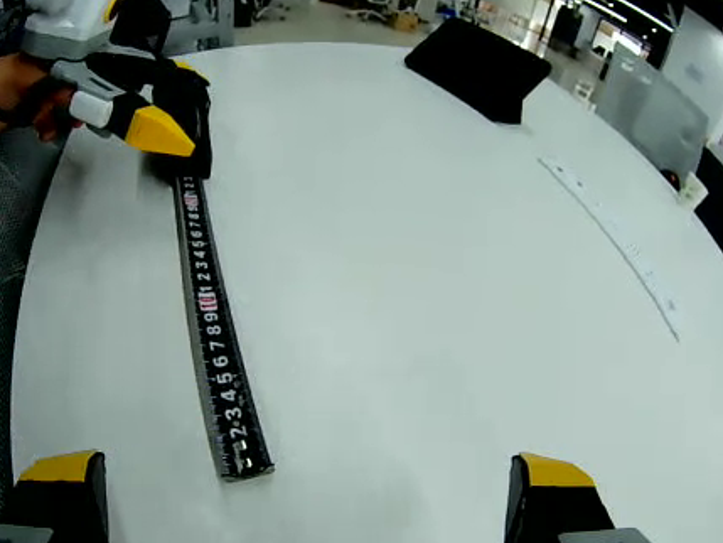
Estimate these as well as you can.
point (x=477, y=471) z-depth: 16.8 centimetres
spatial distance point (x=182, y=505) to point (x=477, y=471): 15.4 centimetres
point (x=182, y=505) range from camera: 12.8 centimetres
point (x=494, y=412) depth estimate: 19.1 centimetres
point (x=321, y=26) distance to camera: 297.5 centimetres
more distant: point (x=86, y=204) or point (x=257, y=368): Point (x=86, y=204)
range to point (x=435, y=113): 40.1 centimetres
